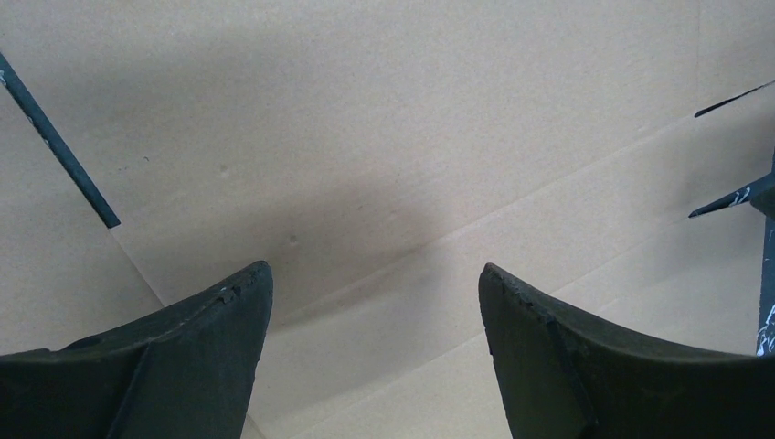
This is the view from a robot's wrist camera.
Measured along the approach axis, the fingertips are short of the cardboard at pixel x=377, y=144 by 36 mm.
